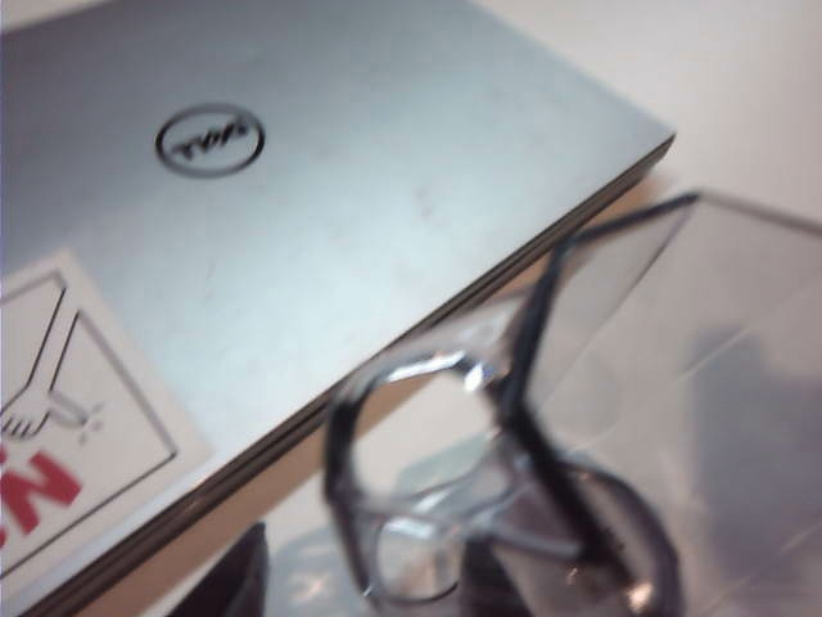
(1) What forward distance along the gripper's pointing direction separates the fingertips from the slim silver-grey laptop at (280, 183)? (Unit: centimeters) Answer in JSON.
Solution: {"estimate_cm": 14.7}
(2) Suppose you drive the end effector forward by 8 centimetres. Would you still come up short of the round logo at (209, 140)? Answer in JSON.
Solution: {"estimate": true}
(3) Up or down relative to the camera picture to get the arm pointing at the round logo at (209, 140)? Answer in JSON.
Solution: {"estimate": "up"}
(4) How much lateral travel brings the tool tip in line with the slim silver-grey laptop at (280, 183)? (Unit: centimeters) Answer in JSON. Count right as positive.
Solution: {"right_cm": -4.5}
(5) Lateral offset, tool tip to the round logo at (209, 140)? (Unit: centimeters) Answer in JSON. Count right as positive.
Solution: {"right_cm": -7.4}
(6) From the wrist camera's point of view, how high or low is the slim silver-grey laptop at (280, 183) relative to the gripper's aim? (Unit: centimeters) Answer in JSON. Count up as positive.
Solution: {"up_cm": 1.5}
